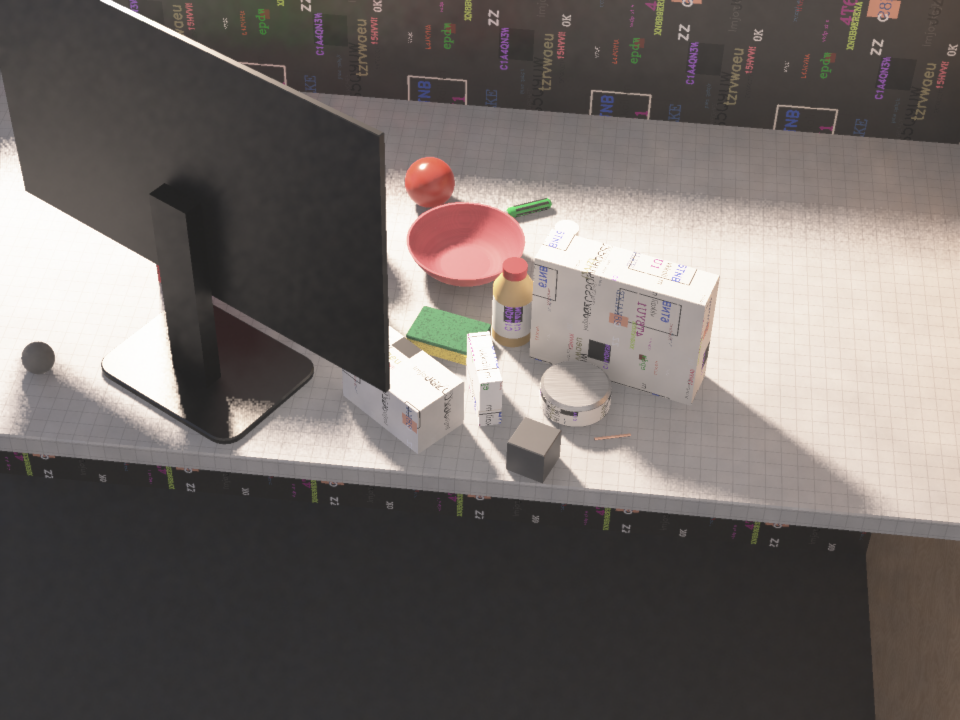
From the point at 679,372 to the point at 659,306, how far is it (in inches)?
3.91

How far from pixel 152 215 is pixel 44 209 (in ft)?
1.475

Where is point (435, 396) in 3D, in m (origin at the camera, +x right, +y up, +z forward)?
(-0.051, -0.042, 2.053)

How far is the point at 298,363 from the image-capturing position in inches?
85.58

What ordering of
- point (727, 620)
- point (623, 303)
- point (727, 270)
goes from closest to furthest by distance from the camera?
point (623, 303)
point (727, 270)
point (727, 620)

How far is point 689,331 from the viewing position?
2.069 metres

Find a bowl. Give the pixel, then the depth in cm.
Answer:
(464,242), 234.8 cm

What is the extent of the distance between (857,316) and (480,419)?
0.517 m

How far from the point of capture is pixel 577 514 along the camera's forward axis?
3.163 meters

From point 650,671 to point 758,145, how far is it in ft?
3.081

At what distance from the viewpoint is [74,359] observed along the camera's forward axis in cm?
218.6

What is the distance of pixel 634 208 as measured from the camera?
7.914 feet

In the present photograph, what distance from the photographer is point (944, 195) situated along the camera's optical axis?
8.020 ft

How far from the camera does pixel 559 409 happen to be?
210.1cm

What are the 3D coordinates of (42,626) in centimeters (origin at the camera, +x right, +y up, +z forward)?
(-73.4, -44.7, 301.1)

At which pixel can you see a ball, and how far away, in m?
[38, 357], 2.139 m

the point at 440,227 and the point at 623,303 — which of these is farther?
the point at 440,227

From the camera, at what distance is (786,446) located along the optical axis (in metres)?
2.104

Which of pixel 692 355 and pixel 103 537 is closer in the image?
pixel 692 355
